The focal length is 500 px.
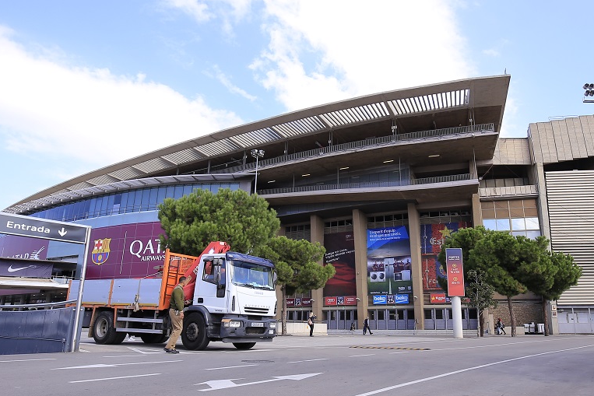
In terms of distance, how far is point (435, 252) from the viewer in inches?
1961

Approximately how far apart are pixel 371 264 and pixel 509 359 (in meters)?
38.9

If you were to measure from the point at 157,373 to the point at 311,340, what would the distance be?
2051 centimetres

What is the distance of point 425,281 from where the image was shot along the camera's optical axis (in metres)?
49.0

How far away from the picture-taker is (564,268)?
127 feet

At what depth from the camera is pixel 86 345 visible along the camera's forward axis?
56.7 ft

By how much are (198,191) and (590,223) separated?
130 feet

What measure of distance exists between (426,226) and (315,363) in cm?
4286

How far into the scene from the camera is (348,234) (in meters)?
52.8

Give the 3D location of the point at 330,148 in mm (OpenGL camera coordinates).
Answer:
(3558, 5121, -51410)

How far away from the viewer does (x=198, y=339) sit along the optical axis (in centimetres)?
1489

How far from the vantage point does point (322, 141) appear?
54.3 m

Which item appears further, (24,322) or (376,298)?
(376,298)

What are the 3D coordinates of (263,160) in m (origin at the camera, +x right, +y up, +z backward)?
(-3.78, 4.34, -57.64)

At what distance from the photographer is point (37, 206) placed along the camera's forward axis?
70.9 metres

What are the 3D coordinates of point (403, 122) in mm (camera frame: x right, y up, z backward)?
(11014, 7770, -50264)

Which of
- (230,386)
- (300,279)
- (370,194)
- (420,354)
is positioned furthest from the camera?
(370,194)

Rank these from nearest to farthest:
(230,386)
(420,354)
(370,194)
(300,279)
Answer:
(230,386), (420,354), (300,279), (370,194)

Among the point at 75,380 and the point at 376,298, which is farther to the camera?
the point at 376,298

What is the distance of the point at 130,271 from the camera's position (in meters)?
49.9

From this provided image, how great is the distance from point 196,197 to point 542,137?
39934mm

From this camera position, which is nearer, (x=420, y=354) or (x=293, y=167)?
(x=420, y=354)

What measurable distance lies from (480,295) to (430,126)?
20.2 meters
